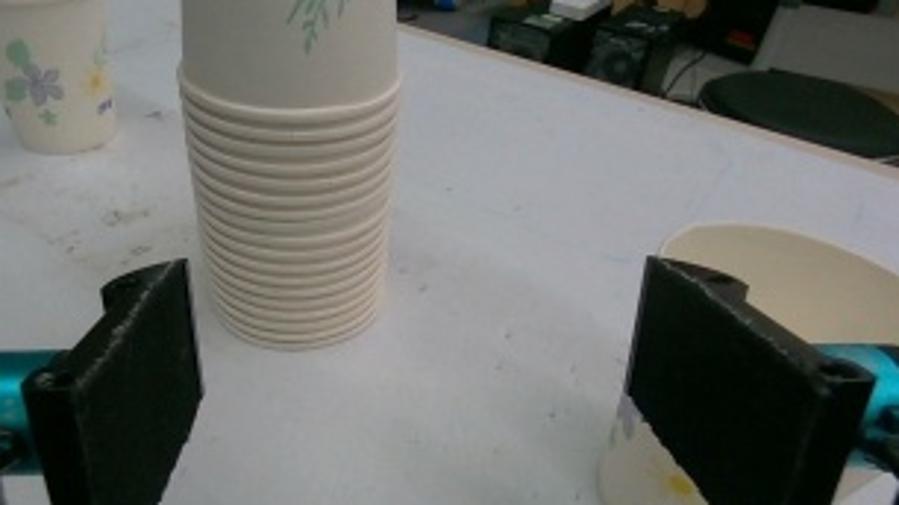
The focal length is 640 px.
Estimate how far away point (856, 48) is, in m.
1.548
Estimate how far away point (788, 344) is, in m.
0.078
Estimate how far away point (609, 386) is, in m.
0.238
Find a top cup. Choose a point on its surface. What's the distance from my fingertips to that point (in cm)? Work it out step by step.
Where the fingertips would meet: pixel (414, 371), depth: about 11.2 cm
Top cup: pixel (289, 42), depth: about 17.2 cm
Forward = object depth - fingertip depth = 17.2 - 11.2 = 6.0 cm
Right of the fingertips: about -2.9 cm
Down from the fingertips: about -8.5 cm
Distance = sqrt(forward^2 + right^2 + down^2) = sqrt(6.0^2 + (-2.9)^2 + (-8.5)^2) = 10.8 cm
